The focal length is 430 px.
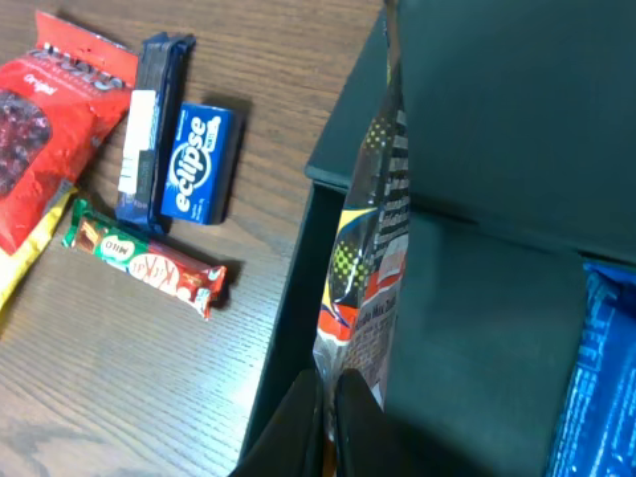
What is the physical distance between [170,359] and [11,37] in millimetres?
305

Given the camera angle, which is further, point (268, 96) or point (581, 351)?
point (268, 96)

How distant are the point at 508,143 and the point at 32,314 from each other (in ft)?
1.247

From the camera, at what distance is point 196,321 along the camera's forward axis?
31.1cm

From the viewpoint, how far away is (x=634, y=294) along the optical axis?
0.200m

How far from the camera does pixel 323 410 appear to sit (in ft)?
0.269

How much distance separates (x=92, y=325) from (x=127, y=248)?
3.28 inches

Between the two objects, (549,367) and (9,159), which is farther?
(9,159)

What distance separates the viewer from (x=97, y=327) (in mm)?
339

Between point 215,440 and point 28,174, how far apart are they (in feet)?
0.740

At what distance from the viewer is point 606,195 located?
0.171 meters

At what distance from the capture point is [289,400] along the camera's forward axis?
0.250ft

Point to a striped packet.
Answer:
(363, 284)

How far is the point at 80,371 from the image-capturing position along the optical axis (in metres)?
0.345

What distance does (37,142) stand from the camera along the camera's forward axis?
299mm

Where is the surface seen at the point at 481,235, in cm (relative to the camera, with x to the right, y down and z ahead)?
(9.5, -0.2, 24.9)

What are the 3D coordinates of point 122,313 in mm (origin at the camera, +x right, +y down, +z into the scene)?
(-149, 57, 331)

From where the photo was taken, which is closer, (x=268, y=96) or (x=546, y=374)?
(x=546, y=374)
